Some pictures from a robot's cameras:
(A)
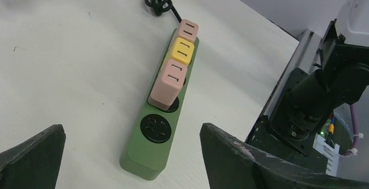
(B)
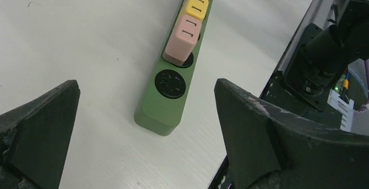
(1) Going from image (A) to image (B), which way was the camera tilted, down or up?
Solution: down
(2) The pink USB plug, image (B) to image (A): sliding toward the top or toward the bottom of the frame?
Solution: toward the bottom
